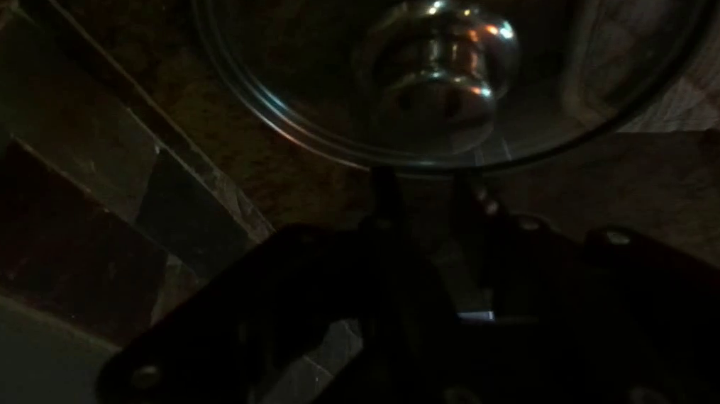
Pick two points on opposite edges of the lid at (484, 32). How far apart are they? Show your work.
Physical size ~ 20.1 cm
Endpoints: (196, 32), (705, 32)
Size in pixels = 705 - 196 = 509 px
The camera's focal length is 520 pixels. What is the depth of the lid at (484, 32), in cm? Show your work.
Distance = focal length * physical size / size in pixels = 520 * 20.1 / 509 = 20.5 cm
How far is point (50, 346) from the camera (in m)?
0.21
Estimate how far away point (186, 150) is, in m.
0.29
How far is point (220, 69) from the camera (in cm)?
23.9
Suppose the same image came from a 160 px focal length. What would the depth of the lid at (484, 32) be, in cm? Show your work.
Distance = focal length * physical size / size in pixels = 160 * 20.1 / 509 = 6.3 cm
